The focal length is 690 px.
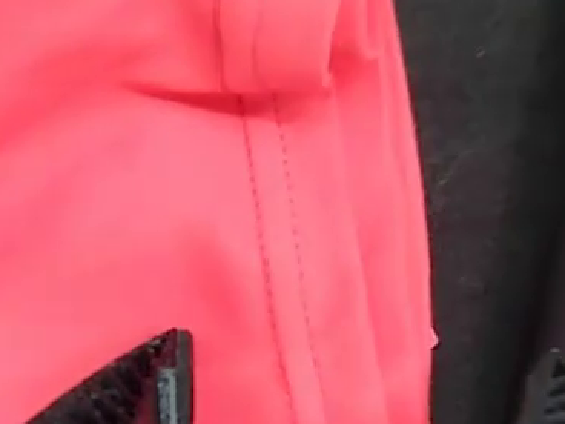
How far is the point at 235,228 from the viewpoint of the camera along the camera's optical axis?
135 mm

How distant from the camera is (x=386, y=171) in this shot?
0.134 m

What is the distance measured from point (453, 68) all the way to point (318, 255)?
0.158ft

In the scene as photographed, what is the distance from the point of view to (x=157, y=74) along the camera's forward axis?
12.9 cm

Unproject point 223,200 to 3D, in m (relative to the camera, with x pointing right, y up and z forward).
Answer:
(-0.012, 0.002, 0.135)

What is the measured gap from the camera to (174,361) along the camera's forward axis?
12.4cm

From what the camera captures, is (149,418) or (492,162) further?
(492,162)

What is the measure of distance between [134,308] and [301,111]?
0.051 meters

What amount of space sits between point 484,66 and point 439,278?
0.046m

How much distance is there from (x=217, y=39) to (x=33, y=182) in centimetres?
4.4

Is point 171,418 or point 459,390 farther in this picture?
point 459,390

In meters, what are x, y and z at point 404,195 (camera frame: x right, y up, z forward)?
(0.024, 0.003, 0.137)

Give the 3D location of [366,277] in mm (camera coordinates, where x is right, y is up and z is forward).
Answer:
(17, -13, 138)

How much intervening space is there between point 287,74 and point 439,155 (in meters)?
0.041

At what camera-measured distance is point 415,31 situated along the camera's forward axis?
0.145 metres

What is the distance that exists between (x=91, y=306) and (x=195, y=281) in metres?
0.022

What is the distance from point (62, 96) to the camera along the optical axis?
12.9 centimetres

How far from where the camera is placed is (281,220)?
0.445ft

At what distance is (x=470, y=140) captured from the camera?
150 mm

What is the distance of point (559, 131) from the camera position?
0.151 metres
